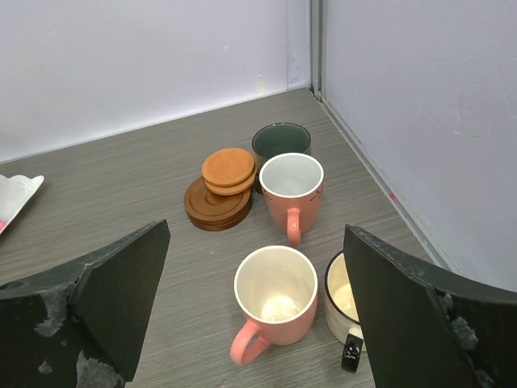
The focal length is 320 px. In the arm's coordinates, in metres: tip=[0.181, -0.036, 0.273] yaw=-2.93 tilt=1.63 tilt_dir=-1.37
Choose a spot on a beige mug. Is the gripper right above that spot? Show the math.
Beige mug: at (352, 343)
Where the gripper would land: (295, 377)
Offset right in the image ≈ 0.060 m
Offset up in the image ≈ 0.011 m
Image right, in the arm's axes = (cos(yaw), sin(yaw)) = (cos(-2.93), sin(-2.93)) = (-0.978, -0.210)
Image up, in the arm's axes = (-sin(yaw), cos(yaw)) = (0.210, -0.978)
Move = offset right * image right + offset up * image up = 0.060 * (-0.978, -0.210) + 0.011 * (0.210, -0.978) = (-0.056, -0.023) m
New position = tip + move = (0.181, -0.036) + (-0.056, -0.023) = (0.125, -0.059) m
Distance to move = sqrt((-0.056)^2 + (-0.023)^2) = 0.061 m
Lined up (within 0.02 m)? 0.061 >= 0.02, so no
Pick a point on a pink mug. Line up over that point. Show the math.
Pink mug: at (275, 284)
Where the gripper would land: (295, 377)
Offset right in the image ≈ -0.012 m
Offset up in the image ≈ 0.085 m
Image right, in the arm's axes = (cos(yaw), sin(yaw)) = (cos(-2.93), sin(-2.93)) = (-0.978, -0.210)
Image up, in the arm's axes = (-sin(yaw), cos(yaw)) = (0.210, -0.978)
Move = offset right * image right + offset up * image up = -0.012 * (-0.978, -0.210) + 0.085 * (0.210, -0.978) = (0.030, -0.081) m
New position = tip + move = (0.181, -0.036) + (0.030, -0.081) = (0.211, -0.117) m
Distance to move = sqrt(0.030^2 + (-0.081)^2) = 0.086 m
Lined up before moving (within 0.02 m)? 0.086 >= 0.02, so no
